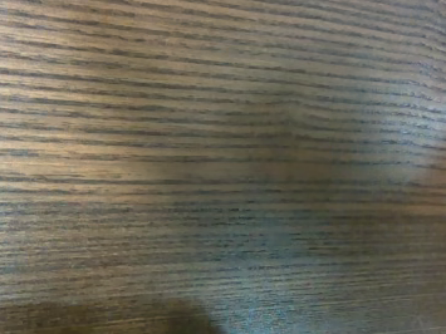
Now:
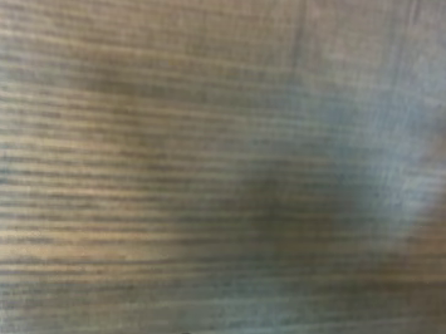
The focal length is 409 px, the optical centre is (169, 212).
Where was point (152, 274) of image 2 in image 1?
[150, 196]
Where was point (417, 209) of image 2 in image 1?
[443, 132]
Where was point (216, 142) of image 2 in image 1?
[224, 43]
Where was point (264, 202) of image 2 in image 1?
[276, 117]
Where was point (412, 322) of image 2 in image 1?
[429, 258]
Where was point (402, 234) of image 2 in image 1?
[425, 160]
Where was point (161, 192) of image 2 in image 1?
[160, 101]
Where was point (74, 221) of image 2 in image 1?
[61, 132]
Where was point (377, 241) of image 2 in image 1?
[397, 167]
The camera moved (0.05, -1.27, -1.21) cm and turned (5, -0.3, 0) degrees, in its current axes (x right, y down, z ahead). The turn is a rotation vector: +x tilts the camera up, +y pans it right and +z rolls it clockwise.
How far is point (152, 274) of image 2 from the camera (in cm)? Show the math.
Same point in image 1: (150, 196)
Lens distortion: small
Without the rotation = (150, 196) rotated by (-5, 0.3, 0) degrees = (152, 232)
Shift in y = 232 − 274 = -42 px
Pixels from centre = 232 − 212 = 20 px
Depth = (focal length × move down − pixels from centre × move ahead) / shift = (409 × (-1.27) − 20 × (-1.21)) / (-42) = (-519.43 − (-24.2)) / (-42) = -495.23 / (-42) = 11.8 cm
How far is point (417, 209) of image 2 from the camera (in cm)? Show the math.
Same point in image 1: (443, 132)
Lens distortion: small
Without the rotation = (443, 132) rotated by (-5, 0.3, 0) degrees = (442, 168)
Shift in y = 168 − 209 = -41 px
Pixels from centre = 168 − 212 = -44 px
Depth = (focal length × move down − pixels from centre × move ahead) / shift = (409 × (-1.27) − (-44) × (-1.21)) / (-41) = (-519.43 − 53.24) / (-41) = -572.67 / (-41) = 14.0 cm
